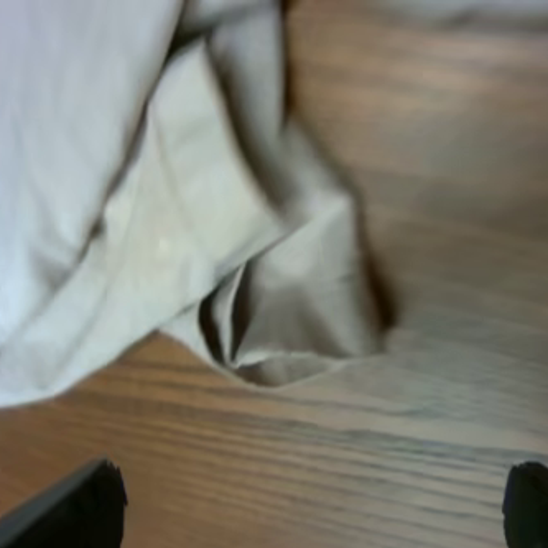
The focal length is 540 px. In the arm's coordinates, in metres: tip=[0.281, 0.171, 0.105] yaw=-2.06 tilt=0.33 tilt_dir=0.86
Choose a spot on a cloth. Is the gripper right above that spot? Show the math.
Cloth: at (66, 191)
Spot straight below the gripper: (413, 285)
Offset right in the image: about -0.153 m
Offset up in the image: about 0.026 m
Image right, in the arm's axes = (cos(yaw), sin(yaw)) = (cos(-2.06), sin(-2.06)) = (-0.470, -0.883)
Image up, in the arm's axes = (-sin(yaw), cos(yaw)) = (0.883, -0.470)
Move = offset right * image right + offset up * image up = -0.153 * (-0.470, -0.883) + 0.026 * (0.883, -0.470) = (0.095, 0.123) m
New position = tip + move = (0.281, 0.171) + (0.095, 0.123) = (0.376, 0.294) m
Distance to move = sqrt(0.095^2 + 0.123^2) = 0.155 m
Lined up (within 0.02 m)? 0.155 >= 0.02, so no
